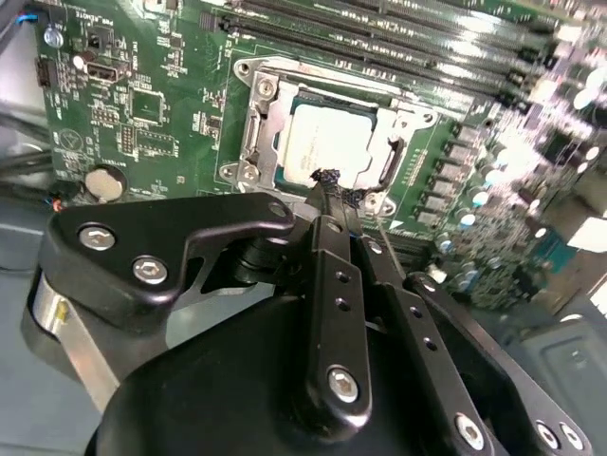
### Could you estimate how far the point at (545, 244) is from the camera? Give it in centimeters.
23 centimeters or so.

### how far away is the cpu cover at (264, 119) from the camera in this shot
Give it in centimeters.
Close to 19 centimeters.

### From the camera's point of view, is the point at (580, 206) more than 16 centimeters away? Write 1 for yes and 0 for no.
1

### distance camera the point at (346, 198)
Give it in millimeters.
151 millimeters.

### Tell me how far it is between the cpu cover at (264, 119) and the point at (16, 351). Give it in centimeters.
Approximately 15 centimeters.

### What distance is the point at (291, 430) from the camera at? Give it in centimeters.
I'd say 6 centimeters.

